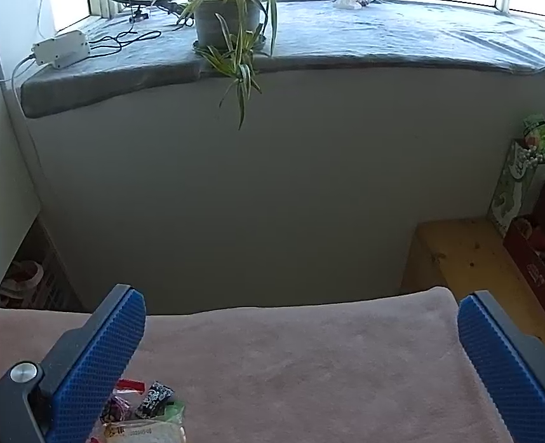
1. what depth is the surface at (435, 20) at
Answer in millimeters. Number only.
990
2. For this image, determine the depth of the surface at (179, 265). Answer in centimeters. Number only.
97.6
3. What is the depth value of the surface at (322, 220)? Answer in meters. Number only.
0.913
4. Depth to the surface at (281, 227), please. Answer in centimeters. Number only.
92.0
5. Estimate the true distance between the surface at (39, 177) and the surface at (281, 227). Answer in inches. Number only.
23.5
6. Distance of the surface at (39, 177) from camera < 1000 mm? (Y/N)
Y.
